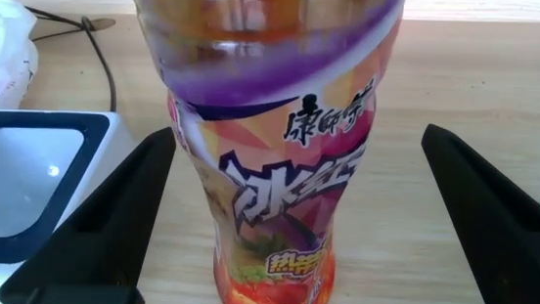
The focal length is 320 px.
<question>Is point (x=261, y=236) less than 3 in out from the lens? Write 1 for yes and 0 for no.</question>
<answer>0</answer>
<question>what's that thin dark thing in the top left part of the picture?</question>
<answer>it looks like a black cable lying on the wooden surface.</answer>
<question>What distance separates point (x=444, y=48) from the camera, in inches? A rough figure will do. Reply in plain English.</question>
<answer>The estimated depth of point (x=444, y=48) from the camera is 16 in.</answer>
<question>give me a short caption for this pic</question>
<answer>a colorful plastic drink bottle stands on a light wooden surface between two black gripper fingers.</answer>
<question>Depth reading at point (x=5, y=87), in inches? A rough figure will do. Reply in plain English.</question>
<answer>In camera coordinates, point (x=5, y=87) has a depth of 12 in.</answer>
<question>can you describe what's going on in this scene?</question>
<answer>a drink bottle with a purple, orange and red label and chinese writing stands on a light wood surface, with a black gripper finger on either side of it. off to the left there's a white object with a dark blue border around a pale panel, plus a black cable and something white and crinkly behind it.</answer>
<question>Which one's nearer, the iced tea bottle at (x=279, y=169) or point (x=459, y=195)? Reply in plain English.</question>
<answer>Looking at the iced tea bottle at (x=279, y=169) and point (x=459, y=195), what sits nearer the lens is the iced tea bottle at (x=279, y=169).</answer>
